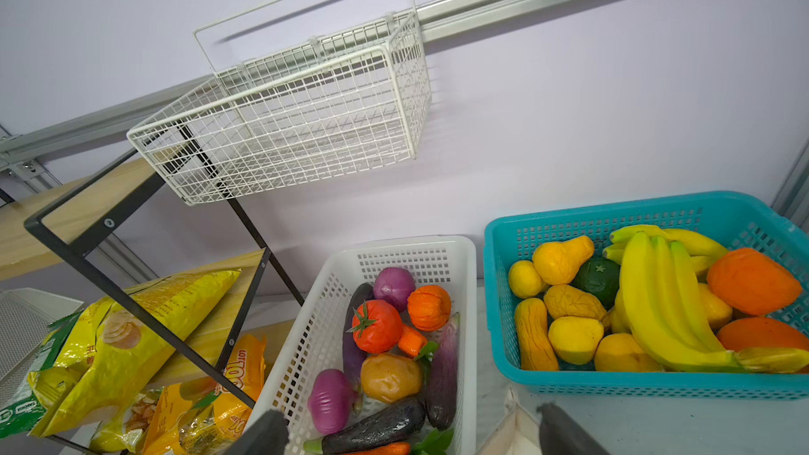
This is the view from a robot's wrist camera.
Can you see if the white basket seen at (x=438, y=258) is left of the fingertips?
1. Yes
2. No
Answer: 2
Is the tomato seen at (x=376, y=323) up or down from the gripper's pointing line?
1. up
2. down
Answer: 2
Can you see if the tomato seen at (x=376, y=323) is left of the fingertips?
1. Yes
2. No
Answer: 1
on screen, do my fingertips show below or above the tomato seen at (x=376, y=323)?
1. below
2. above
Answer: 1
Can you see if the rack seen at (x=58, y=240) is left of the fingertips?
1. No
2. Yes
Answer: 2
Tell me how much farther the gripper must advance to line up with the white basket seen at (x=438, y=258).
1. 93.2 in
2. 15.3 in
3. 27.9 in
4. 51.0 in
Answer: 2
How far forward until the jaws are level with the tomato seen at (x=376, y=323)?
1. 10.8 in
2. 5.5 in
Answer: 1
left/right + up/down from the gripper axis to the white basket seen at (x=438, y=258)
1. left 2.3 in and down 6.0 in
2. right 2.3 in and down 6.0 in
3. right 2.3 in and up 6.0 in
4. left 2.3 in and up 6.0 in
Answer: 2
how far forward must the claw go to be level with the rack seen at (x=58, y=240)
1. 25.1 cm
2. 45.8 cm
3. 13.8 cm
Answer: 3
